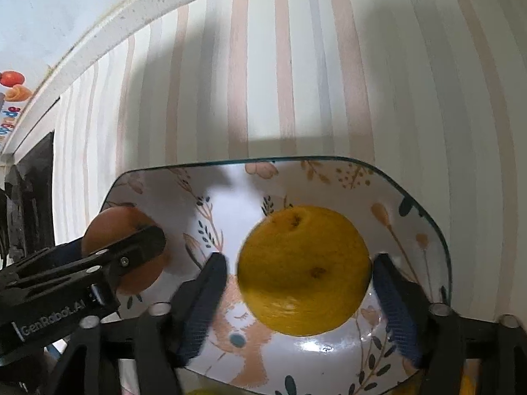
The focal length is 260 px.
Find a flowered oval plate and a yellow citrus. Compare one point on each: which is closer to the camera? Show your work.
Flowered oval plate: at (207, 208), depth ≈ 16.9 cm
Yellow citrus: at (303, 269), depth ≈ 8.9 cm
Compare the depths: 8.9 < 16.9
Closer: yellow citrus
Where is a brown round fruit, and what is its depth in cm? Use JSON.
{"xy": [115, 223], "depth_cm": 13.2}
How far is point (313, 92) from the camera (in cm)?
15.8
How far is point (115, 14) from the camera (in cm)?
17.4
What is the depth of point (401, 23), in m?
0.139
